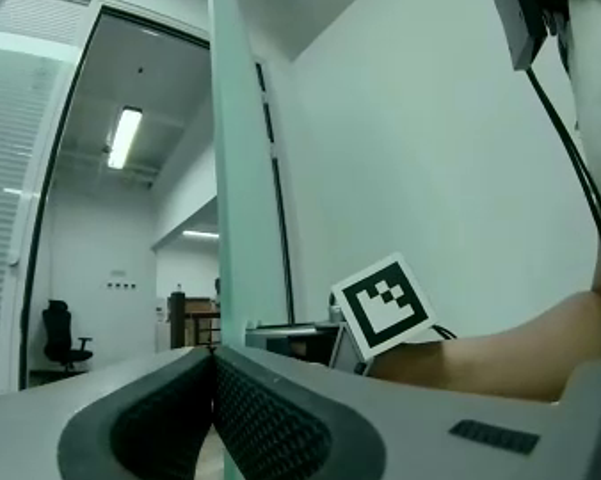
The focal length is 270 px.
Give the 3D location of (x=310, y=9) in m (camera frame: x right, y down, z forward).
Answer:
(0.196, -1.708, 1.682)

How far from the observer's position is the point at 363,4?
1.16m

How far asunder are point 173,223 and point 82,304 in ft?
5.95

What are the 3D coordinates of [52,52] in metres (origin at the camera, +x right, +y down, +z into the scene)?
(-0.787, -0.652, 0.517)

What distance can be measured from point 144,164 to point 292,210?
355.2cm

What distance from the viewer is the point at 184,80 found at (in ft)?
8.39

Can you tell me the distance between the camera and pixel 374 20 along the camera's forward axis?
112.4 cm

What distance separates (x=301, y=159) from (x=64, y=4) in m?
1.27

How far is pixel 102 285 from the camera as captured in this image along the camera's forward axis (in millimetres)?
3115

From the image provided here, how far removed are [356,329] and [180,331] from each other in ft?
9.82

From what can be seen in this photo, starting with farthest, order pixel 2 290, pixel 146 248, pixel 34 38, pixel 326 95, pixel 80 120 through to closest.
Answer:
pixel 146 248 → pixel 80 120 → pixel 326 95 → pixel 34 38 → pixel 2 290

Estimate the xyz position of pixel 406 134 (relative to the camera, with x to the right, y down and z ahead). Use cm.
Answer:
(42.7, -39.7, 103.5)

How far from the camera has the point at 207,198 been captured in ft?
8.19

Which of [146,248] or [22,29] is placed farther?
[146,248]

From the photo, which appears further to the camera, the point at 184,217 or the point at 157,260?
the point at 157,260

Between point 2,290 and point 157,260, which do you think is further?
point 157,260

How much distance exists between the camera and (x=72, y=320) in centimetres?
269.7

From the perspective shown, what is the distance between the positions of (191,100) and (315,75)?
2169 mm

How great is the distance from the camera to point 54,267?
2635 mm

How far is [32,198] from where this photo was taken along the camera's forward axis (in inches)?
17.49

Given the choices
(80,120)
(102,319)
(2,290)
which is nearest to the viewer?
(2,290)

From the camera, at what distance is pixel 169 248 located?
13.038 feet

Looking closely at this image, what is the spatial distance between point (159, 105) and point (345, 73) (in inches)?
101.46
